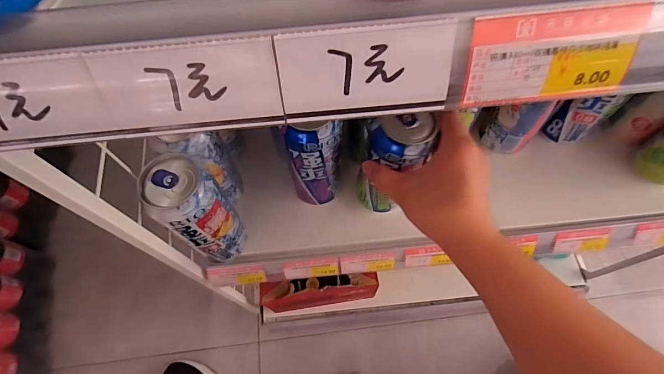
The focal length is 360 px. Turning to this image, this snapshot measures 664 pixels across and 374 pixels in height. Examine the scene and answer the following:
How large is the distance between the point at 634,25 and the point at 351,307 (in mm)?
718

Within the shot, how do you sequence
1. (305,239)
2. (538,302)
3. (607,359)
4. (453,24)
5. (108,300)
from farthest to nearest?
1. (108,300)
2. (305,239)
3. (538,302)
4. (607,359)
5. (453,24)

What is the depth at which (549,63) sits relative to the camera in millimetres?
150

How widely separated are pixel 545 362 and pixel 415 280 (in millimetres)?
522

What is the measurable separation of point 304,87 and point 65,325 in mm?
1011

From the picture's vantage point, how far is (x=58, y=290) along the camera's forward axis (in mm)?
888

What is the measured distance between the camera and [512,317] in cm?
29.2

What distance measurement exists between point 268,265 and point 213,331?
0.691 meters

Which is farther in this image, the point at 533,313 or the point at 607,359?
the point at 533,313

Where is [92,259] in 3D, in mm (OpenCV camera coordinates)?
(-579, 175, 877)

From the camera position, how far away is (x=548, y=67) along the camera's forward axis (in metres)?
0.151

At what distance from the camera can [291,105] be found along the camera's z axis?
0.506ft

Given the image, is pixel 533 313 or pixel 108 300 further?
pixel 108 300

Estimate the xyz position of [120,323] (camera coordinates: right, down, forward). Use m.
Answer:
(-0.523, 0.338, 0.898)

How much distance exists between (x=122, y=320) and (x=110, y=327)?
1.08 inches

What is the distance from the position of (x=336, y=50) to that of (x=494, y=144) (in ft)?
1.329

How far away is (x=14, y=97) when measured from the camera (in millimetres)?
142

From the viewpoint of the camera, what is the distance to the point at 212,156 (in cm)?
36.6

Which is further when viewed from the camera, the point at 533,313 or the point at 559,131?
the point at 559,131

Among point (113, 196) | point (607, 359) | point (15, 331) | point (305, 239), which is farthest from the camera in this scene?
point (15, 331)

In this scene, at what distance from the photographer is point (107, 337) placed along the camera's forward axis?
882 mm

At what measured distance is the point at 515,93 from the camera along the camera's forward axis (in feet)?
0.522

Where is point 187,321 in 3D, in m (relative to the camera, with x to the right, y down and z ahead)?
(-0.395, 0.368, 0.990)
